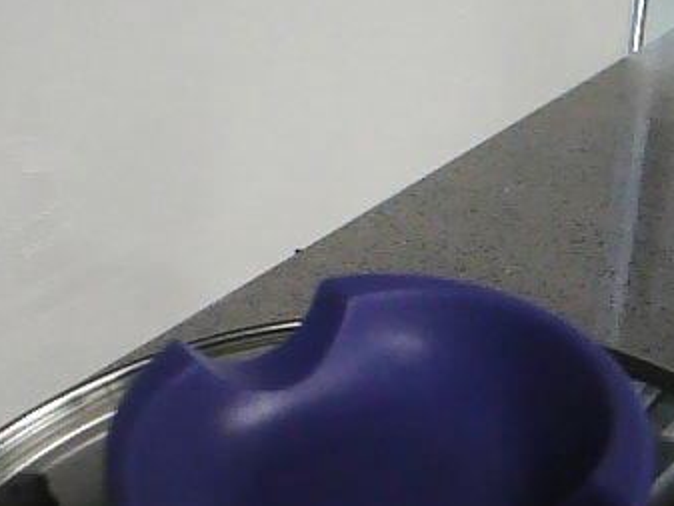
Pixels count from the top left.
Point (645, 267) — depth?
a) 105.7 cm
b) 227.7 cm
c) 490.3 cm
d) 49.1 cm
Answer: d)
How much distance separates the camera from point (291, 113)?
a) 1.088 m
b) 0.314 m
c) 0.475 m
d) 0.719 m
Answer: c)
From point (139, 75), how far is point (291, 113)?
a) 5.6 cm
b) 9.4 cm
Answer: b)
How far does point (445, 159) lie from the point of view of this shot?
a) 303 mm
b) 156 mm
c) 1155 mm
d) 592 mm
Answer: d)
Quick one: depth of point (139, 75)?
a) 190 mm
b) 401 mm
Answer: b)
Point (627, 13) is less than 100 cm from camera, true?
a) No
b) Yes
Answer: b)
